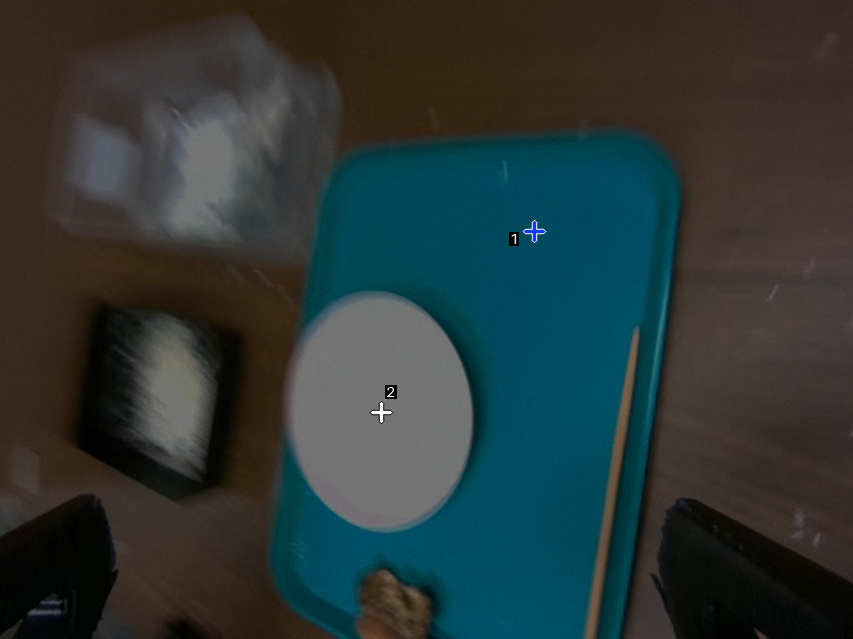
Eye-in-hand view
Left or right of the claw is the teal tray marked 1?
Right, as far as I can tell.
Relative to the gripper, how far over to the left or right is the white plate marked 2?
Something like 0.5 cm to the left.
